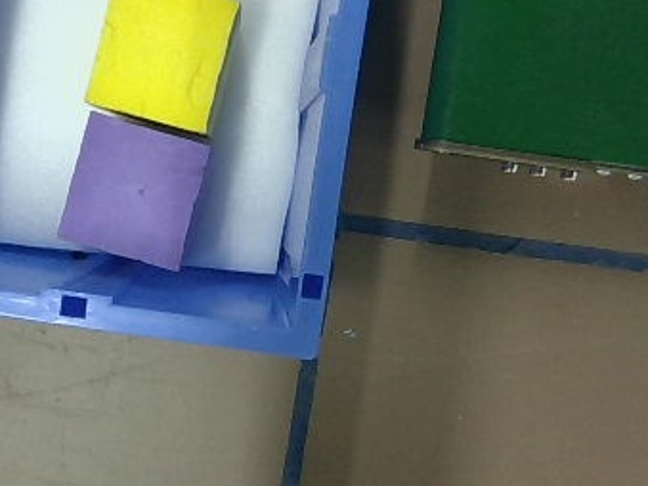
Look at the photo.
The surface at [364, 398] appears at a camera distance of 0.50 m.
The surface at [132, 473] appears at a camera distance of 0.50 m.
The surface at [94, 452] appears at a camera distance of 0.49 m.
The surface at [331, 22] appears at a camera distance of 0.36 m.
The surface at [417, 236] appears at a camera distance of 0.50 m.
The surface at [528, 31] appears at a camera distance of 0.43 m.
